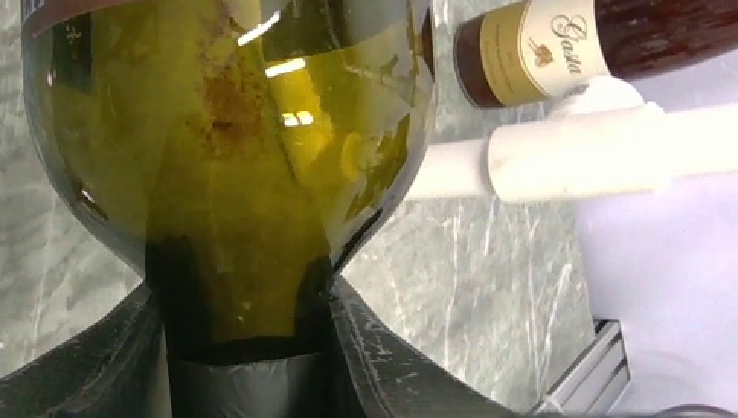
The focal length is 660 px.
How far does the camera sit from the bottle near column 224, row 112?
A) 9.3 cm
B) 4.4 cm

A

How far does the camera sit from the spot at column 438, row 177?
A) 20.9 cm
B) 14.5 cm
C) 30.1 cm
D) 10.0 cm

C

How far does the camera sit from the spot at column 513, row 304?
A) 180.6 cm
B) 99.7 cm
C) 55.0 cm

C

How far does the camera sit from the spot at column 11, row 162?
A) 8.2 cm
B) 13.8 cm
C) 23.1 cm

C

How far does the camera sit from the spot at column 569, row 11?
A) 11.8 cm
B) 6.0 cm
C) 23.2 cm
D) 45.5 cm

D

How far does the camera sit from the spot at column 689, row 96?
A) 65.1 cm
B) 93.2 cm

A

